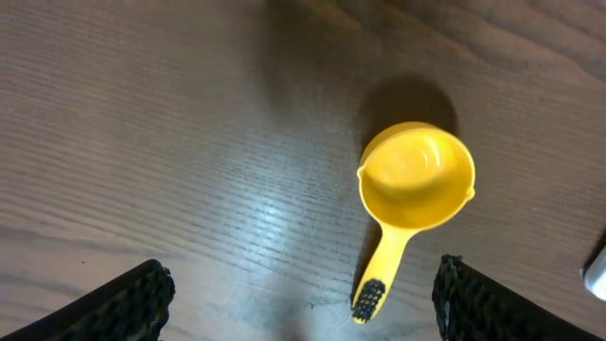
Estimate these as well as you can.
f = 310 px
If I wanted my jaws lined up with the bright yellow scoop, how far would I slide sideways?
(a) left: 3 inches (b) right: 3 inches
b
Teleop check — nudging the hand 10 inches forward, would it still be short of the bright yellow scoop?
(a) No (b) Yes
a
